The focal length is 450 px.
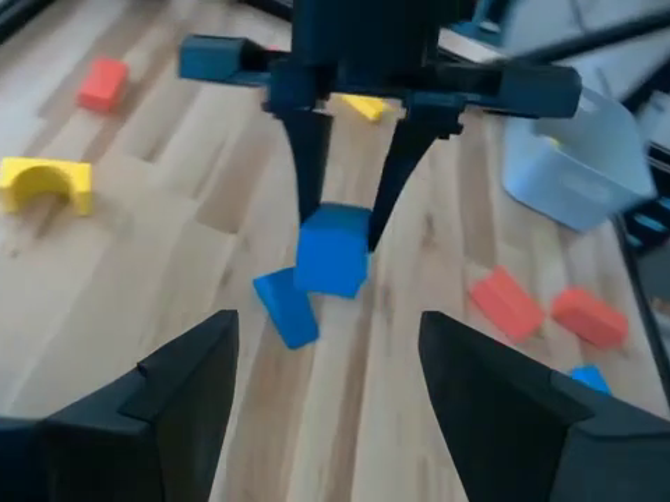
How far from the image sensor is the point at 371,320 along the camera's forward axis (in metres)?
0.392

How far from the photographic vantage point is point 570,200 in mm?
544

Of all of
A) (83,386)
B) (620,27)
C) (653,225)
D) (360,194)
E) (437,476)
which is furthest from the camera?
(653,225)

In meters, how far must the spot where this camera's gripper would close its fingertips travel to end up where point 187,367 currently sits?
0.046

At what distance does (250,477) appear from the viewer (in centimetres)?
28.9

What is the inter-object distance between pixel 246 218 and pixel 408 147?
0.661ft

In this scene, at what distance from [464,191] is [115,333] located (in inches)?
16.00

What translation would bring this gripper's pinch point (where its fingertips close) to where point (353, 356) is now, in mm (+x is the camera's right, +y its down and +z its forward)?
(14, 65, 256)

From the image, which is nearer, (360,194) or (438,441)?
(438,441)

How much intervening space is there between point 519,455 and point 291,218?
0.362 meters

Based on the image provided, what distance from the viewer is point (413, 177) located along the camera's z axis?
523 millimetres

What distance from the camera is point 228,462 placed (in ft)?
0.946

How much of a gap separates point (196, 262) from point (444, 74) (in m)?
0.235

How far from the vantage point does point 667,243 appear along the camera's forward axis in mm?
815

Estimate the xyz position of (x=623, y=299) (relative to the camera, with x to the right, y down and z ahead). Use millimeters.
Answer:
(323, 54, 534)

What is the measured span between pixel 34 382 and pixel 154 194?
0.177 meters

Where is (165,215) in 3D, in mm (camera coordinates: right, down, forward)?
(-144, -30, 372)

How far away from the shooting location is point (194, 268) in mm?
355

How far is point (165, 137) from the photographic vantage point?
16.56 inches

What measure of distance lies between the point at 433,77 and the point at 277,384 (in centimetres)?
22.9

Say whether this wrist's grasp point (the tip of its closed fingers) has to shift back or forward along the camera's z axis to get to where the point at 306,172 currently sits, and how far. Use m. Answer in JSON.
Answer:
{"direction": "forward", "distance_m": 0.129}

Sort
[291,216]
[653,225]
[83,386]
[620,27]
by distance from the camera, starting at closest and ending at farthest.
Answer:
[83,386] < [291,216] < [620,27] < [653,225]

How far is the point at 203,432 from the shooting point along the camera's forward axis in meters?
0.074

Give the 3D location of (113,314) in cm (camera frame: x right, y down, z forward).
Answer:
(-15.9, 4.6, 31.1)

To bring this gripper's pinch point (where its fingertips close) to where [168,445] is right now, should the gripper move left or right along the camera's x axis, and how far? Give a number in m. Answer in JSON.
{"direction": "left", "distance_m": 0.022}

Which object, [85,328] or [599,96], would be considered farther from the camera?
[599,96]

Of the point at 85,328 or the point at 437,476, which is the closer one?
the point at 85,328
